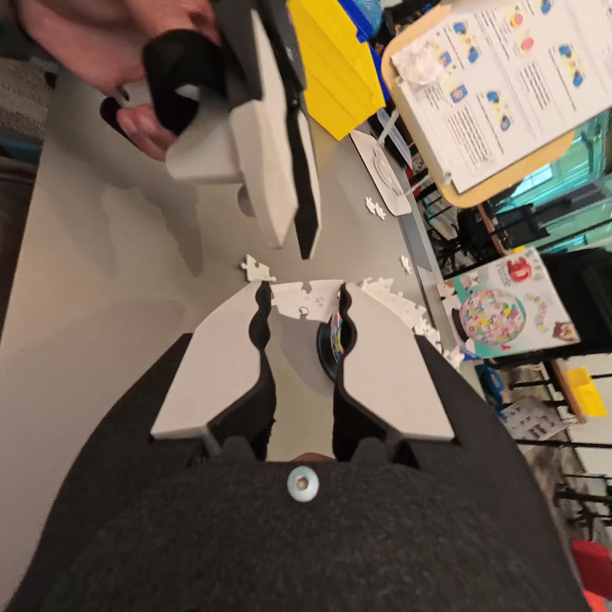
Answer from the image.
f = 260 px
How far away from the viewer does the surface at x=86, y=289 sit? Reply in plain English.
It's roughly 16.4 centimetres from the lens.

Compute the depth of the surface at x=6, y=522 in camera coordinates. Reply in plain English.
The depth is 11.5 centimetres.

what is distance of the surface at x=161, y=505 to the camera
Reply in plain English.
It's 4.6 centimetres away.

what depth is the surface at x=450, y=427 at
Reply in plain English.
That's 6.3 centimetres.

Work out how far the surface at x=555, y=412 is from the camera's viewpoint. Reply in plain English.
Its depth is about 180.2 centimetres.

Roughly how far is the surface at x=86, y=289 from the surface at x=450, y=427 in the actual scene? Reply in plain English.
I get 20.7 centimetres.

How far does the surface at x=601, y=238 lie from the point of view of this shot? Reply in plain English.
458.7 centimetres, roughly.

